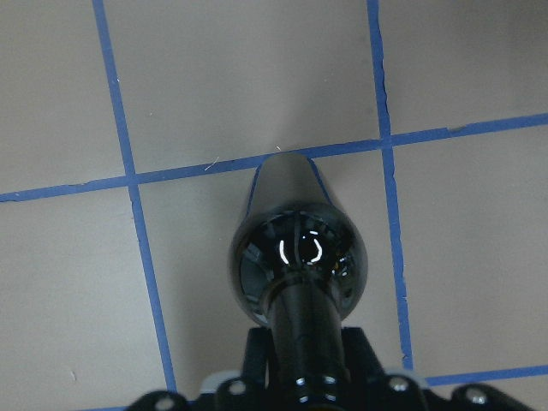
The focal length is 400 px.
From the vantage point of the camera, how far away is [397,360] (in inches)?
15.39

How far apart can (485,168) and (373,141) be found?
0.103 metres

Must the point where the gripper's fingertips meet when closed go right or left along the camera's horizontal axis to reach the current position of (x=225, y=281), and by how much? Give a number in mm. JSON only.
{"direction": "left", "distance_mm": 63}

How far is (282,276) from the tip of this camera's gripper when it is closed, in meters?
0.032

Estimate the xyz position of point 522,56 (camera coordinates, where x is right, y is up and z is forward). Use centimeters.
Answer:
(21.0, 12.6, 34.0)

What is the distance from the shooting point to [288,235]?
0.180m

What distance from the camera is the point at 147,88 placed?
14.42 inches

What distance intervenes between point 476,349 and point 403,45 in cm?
29.5

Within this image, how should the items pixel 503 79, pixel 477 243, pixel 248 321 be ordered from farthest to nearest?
pixel 248 321 > pixel 477 243 > pixel 503 79

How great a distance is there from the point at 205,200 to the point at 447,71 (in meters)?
0.248

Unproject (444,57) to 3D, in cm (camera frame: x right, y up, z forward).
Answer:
(14.4, 12.7, 34.4)

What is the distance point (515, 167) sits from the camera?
35.4 centimetres

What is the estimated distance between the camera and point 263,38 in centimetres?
35.2

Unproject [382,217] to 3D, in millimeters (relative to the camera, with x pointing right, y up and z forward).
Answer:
(96, -13, 370)

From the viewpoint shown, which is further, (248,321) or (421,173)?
(248,321)

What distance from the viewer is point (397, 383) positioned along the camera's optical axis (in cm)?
11.3

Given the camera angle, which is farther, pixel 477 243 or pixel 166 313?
pixel 166 313

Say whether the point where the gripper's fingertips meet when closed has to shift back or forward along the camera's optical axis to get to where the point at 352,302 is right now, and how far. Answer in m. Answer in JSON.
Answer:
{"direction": "forward", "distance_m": 0.031}

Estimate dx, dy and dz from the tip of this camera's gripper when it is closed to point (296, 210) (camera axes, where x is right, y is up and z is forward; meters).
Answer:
(-0.002, 0.057, 0.028)

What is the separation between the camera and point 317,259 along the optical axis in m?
0.175

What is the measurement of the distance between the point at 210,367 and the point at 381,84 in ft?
1.062

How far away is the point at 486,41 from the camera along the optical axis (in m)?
0.340

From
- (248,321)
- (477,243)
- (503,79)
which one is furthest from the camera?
(248,321)

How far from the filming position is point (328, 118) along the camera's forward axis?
1.178 feet

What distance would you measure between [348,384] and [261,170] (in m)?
0.217

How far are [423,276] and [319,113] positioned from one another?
0.182 meters

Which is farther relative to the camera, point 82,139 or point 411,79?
point 82,139
